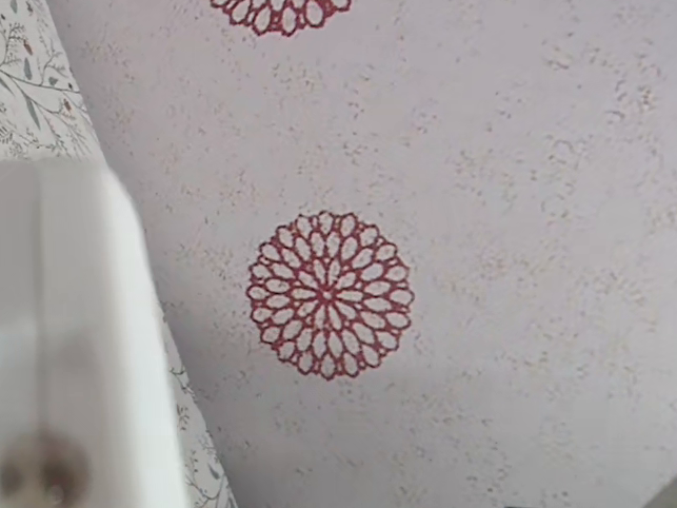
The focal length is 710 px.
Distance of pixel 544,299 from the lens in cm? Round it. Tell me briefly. The image puts pixel 544,299 at a depth of 81 centimetres.
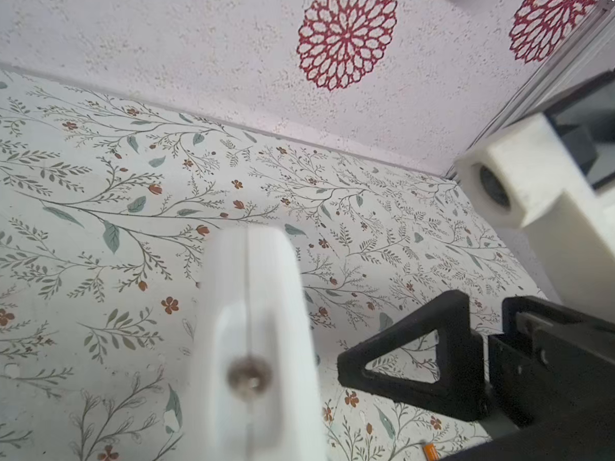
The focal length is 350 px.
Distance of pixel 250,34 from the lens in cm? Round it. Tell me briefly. The image puts pixel 250,34 at a depth of 54 centimetres.
